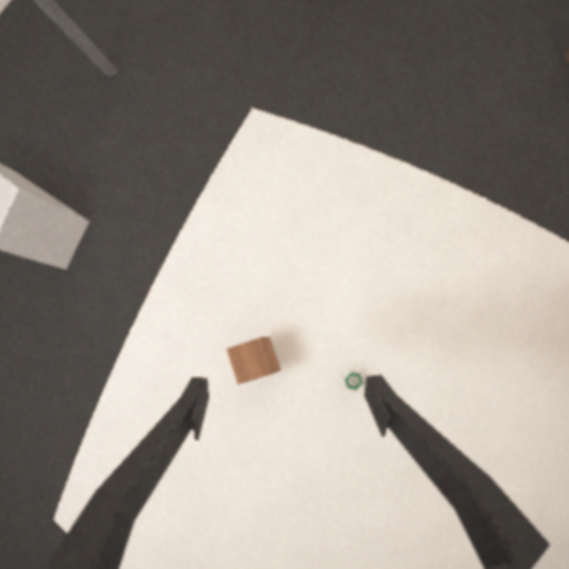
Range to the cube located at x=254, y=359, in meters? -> 0.264 meters, roughly.
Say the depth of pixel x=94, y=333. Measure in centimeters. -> Around 139.0 centimeters.
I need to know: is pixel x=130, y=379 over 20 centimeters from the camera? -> Yes.
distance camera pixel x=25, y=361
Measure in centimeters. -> It's roughly 145.9 centimeters from the lens.
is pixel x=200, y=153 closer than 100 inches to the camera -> Yes.
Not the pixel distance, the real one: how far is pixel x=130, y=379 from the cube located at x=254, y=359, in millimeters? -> I get 134 millimeters.
